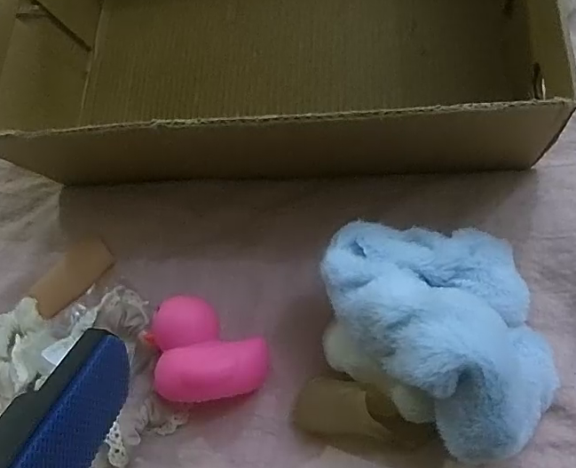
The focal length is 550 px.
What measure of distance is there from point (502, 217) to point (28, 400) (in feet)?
0.69

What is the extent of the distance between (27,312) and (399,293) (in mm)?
201

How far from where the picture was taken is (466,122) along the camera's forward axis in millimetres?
193

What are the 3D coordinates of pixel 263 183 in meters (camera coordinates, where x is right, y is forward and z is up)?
(-0.013, 0.285, 0.026)

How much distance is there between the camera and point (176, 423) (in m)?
0.22

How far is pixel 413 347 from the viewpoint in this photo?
16.0cm

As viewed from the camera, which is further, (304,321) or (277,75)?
(277,75)

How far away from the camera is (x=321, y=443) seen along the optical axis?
203 millimetres

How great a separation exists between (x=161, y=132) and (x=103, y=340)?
12.8 centimetres

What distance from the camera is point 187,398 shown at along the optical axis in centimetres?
20.4

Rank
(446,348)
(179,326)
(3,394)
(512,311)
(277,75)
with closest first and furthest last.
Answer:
1. (446,348)
2. (512,311)
3. (179,326)
4. (3,394)
5. (277,75)

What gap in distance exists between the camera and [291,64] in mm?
307

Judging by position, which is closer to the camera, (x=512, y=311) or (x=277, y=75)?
(x=512, y=311)

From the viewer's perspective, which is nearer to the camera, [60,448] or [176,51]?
[60,448]

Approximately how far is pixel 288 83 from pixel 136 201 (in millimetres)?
109

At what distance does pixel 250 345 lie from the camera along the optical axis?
0.21m

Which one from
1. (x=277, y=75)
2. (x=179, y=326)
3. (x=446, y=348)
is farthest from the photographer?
(x=277, y=75)

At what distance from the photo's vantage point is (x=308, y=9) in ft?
1.02

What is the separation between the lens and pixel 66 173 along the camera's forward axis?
291 mm

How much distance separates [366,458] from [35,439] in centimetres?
14.4

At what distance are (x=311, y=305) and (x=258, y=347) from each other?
1.54 inches

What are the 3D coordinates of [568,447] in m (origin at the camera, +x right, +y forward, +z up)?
(0.097, 0.168, -0.079)

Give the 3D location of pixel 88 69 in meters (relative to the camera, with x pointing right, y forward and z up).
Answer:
(-0.139, 0.346, 0.108)
